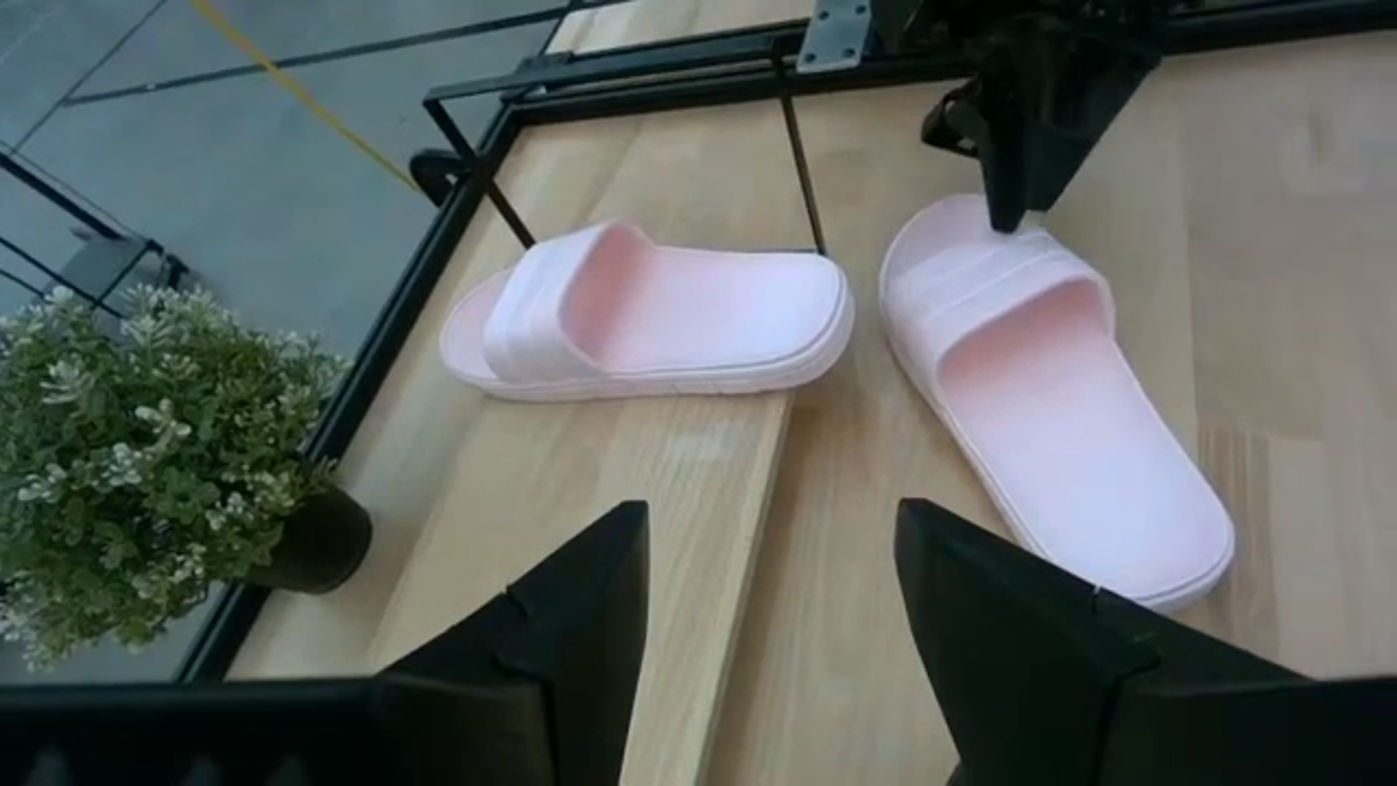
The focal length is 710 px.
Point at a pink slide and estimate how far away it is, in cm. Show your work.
Position in the image: (996, 304)
Opposite edges: (972, 463), (1124, 361)
Size in pixels = sqrt((1124 - 972)^2 + (463 - 361)^2) = 183 px
Actual size ≈ 8.8 cm
Distance from the camera = focal length * actual size / size in pixels = 710 * 8.8 / 183 = 34.1 cm
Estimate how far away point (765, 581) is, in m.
0.371
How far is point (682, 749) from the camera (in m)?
0.297
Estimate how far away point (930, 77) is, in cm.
53.6
